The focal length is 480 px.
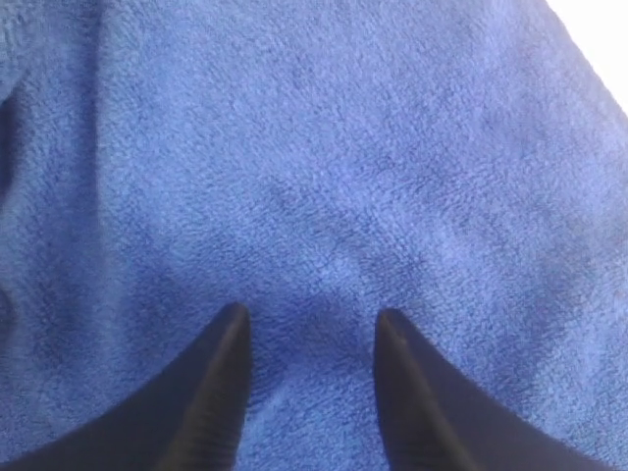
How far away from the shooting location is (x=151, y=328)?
0.12 meters

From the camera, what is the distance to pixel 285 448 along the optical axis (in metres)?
0.13

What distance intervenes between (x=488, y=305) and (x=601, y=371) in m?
0.04

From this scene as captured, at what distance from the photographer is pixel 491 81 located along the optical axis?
5.23 inches

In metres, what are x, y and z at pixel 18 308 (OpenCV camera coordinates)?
(-0.070, 0.022, 0.116)

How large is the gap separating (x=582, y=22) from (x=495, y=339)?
0.09 m

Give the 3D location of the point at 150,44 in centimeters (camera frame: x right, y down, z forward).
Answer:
(-4.2, -4.4, 12.7)

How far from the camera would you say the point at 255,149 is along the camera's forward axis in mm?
128

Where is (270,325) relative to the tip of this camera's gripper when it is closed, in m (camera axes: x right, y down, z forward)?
(-0.011, -0.003, 0.007)

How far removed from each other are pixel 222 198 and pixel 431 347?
64 mm

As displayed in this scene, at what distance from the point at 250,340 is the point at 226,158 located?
47mm

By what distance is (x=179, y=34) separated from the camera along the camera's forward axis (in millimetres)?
127

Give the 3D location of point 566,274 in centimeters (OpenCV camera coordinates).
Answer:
(6.9, 1.6, 13.2)

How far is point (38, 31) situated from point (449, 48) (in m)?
0.11

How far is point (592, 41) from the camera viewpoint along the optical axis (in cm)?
13.6

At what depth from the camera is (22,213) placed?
117mm

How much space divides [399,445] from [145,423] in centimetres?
4.9

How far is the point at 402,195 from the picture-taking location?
0.13 meters

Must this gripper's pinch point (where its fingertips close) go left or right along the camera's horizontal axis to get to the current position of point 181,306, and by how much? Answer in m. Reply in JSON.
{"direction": "left", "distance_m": 0.033}

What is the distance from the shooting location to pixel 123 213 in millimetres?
123

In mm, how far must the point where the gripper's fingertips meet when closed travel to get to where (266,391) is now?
19
